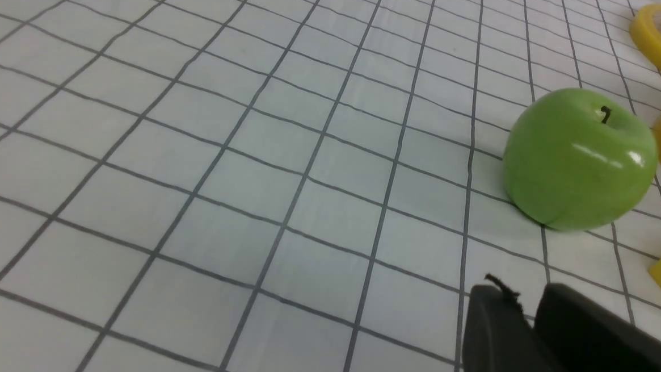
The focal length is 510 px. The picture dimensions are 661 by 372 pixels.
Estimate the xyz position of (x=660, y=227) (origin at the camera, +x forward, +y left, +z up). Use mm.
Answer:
(345, -220, -28)

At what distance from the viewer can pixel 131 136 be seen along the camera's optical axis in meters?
0.275

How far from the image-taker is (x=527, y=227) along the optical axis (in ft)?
1.015

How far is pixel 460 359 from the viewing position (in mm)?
236

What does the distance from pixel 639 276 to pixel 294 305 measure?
0.212m

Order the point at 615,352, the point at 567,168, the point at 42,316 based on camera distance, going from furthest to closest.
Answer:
the point at 567,168, the point at 42,316, the point at 615,352

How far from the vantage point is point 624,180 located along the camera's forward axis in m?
0.273

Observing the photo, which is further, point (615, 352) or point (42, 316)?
point (42, 316)

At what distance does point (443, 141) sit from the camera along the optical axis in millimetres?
346

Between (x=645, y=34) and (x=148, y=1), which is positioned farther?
(x=645, y=34)

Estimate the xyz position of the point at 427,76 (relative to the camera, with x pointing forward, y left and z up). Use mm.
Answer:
(399, -75, 85)

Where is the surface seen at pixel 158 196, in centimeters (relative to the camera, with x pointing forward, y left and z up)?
(25.3, 8.5, -0.5)

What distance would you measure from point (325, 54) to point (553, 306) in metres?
0.307

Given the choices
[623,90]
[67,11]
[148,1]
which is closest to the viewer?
[67,11]

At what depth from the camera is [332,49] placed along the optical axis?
1.279 ft

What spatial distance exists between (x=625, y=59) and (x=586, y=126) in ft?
1.016

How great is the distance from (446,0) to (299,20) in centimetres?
17.9

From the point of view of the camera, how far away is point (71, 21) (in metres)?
0.327

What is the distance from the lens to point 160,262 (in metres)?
0.229

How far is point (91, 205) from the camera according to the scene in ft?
0.786

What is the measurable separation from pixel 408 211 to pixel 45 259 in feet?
0.598

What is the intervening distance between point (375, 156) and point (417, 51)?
0.145 metres

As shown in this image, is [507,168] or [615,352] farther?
[507,168]
